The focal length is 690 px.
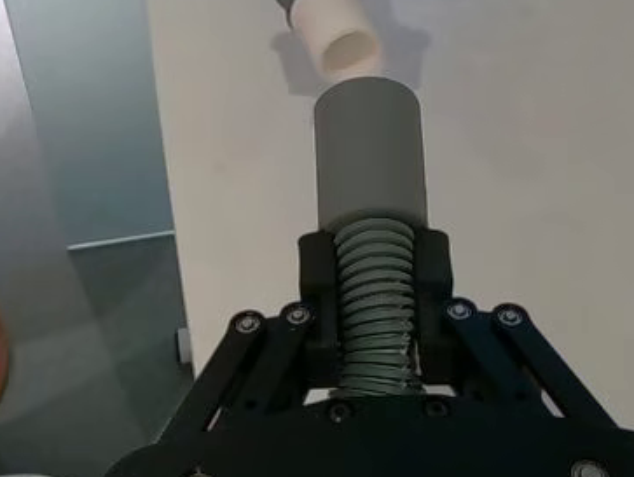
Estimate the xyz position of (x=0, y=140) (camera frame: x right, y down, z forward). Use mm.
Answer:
(-757, -237, 1654)

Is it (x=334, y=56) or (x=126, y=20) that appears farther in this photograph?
(x=126, y=20)

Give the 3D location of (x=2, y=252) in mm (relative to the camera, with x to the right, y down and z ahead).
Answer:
(-647, 26, 1449)

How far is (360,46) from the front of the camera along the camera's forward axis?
213 mm

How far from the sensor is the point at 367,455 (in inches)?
4.49

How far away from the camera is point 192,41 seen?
18.28 inches

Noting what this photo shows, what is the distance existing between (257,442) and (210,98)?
13.06 inches

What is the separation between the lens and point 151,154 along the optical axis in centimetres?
122.6

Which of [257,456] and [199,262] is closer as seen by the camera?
[257,456]

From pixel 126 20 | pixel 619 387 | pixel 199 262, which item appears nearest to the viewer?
pixel 619 387

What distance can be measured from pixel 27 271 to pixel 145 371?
0.360 metres

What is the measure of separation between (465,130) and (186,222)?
0.546ft

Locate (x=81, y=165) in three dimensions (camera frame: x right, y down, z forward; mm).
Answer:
(-416, -132, 1224)

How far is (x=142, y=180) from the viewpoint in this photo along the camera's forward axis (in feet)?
4.184

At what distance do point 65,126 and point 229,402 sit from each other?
110.6 centimetres

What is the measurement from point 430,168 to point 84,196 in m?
1.040

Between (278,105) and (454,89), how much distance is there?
110 mm

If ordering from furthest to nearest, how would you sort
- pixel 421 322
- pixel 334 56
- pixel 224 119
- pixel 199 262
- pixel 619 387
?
1. pixel 224 119
2. pixel 199 262
3. pixel 619 387
4. pixel 334 56
5. pixel 421 322

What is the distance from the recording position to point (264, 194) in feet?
1.212

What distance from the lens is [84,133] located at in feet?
3.835

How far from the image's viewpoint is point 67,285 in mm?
1390

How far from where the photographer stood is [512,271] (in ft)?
1.073

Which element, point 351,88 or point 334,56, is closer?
point 351,88
